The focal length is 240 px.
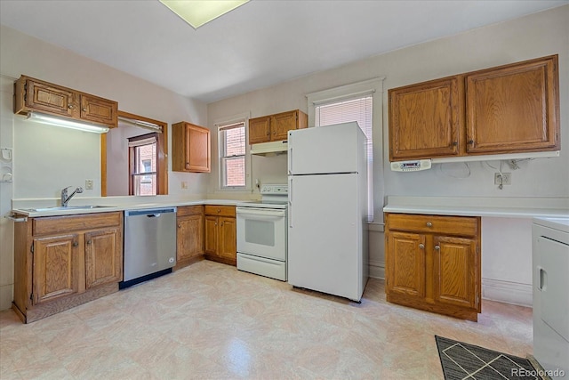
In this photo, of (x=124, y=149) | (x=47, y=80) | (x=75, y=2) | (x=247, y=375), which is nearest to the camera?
(x=247, y=375)

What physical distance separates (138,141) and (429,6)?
4401mm

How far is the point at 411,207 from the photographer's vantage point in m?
2.32

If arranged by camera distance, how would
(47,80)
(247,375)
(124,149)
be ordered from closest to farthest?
(247,375), (47,80), (124,149)

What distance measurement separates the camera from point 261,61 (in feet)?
10.1

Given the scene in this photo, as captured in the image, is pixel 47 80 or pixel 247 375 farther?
pixel 47 80

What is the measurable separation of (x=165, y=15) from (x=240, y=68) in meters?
1.15

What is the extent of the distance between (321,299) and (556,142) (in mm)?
2412

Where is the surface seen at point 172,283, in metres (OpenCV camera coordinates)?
(-1.35, 1.12, 2.87)

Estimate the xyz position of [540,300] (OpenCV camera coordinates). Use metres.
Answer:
(1.57, 0.67, 1.47)

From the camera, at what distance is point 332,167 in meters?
2.41

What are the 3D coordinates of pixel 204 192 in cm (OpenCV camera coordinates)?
(-150, 5, 453)

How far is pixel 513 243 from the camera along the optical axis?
7.66 ft

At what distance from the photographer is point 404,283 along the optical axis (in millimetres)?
2234

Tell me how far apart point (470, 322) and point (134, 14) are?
4.02 m

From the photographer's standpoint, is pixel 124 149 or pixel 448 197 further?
pixel 124 149

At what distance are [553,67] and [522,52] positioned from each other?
50 centimetres

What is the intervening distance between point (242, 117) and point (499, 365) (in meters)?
4.05

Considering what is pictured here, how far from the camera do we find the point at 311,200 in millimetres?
2527

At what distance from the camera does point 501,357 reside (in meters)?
1.59

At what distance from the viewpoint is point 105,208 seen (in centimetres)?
251

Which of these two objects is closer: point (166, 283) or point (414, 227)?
point (414, 227)

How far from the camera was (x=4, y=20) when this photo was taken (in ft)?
7.44
